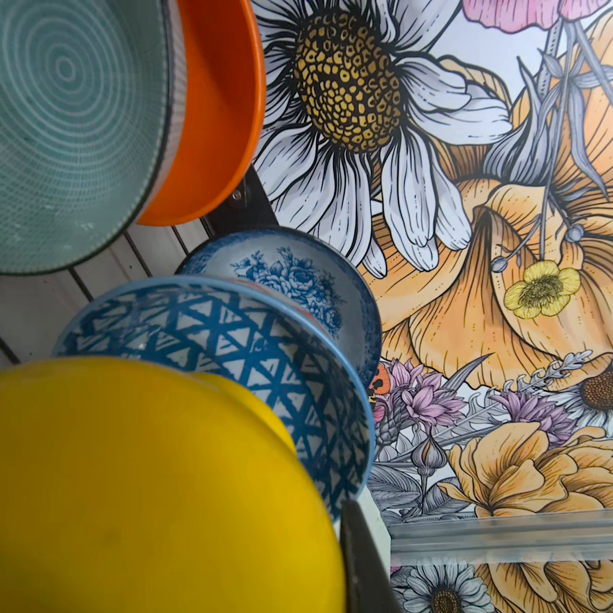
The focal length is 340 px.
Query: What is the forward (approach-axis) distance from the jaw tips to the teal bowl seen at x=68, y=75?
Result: In the gripper's forward direction, the gap from the tips to the teal bowl seen at x=68, y=75 measures 7.3 cm.
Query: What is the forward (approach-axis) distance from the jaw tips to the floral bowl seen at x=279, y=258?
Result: In the gripper's forward direction, the gap from the tips to the floral bowl seen at x=279, y=258 measures 14.4 cm.
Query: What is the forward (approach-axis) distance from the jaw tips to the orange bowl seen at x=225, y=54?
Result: In the gripper's forward direction, the gap from the tips to the orange bowl seen at x=225, y=54 measures 10.8 cm.
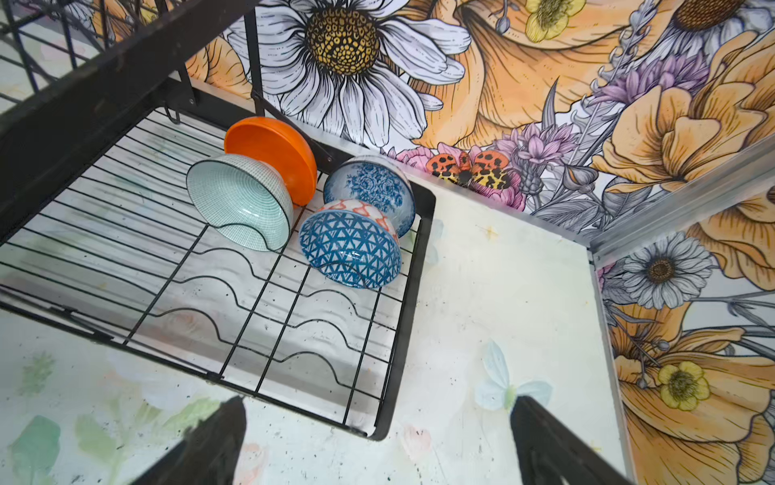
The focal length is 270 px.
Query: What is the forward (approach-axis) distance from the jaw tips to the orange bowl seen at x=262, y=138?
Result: In the gripper's forward direction, the gap from the tips to the orange bowl seen at x=262, y=138 measures 27.4 cm.
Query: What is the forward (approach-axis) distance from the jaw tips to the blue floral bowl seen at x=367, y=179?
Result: In the gripper's forward direction, the gap from the tips to the blue floral bowl seen at x=367, y=179 measures 31.0 cm.
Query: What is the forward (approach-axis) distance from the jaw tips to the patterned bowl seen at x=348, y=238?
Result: In the gripper's forward direction, the gap from the tips to the patterned bowl seen at x=348, y=238 measures 25.7 cm.
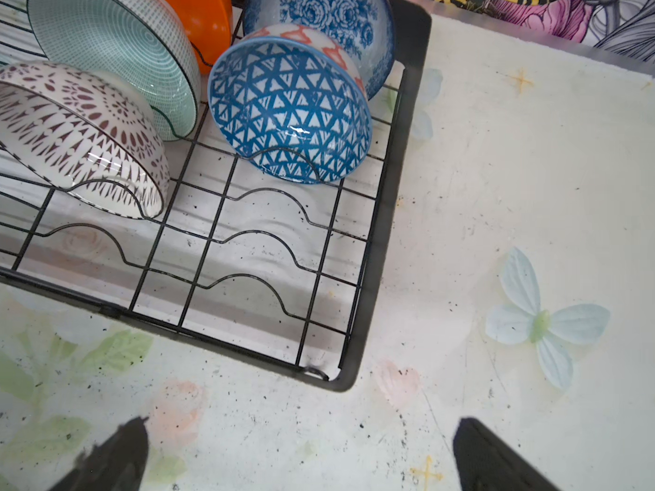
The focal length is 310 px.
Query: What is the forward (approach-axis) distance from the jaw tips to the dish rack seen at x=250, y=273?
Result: In the gripper's forward direction, the gap from the tips to the dish rack seen at x=250, y=273 measures 16.5 cm.
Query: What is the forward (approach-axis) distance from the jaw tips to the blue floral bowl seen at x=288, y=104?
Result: In the gripper's forward direction, the gap from the tips to the blue floral bowl seen at x=288, y=104 measures 22.6 cm.
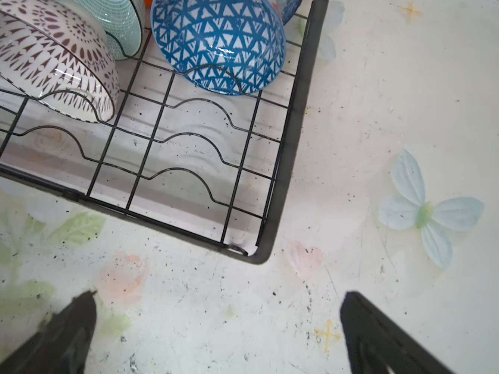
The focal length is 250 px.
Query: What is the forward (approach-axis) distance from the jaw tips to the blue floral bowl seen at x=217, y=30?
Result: In the gripper's forward direction, the gap from the tips to the blue floral bowl seen at x=217, y=30 measures 22.3 cm.
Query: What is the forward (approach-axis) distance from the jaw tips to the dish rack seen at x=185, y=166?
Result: In the gripper's forward direction, the gap from the tips to the dish rack seen at x=185, y=166 measures 16.5 cm.
